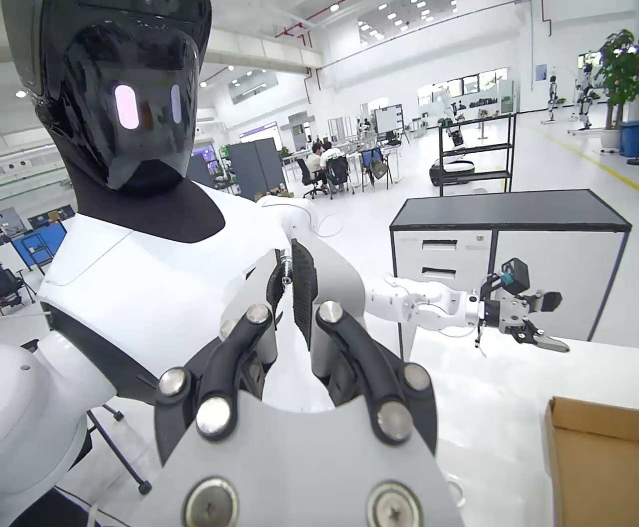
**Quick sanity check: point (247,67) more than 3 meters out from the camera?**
yep

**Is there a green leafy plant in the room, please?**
Yes, there is.

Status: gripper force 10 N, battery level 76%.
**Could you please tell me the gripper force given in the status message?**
The gripper force is 10 N.

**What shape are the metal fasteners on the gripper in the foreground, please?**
Round

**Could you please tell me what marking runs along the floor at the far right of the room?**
A yellow line

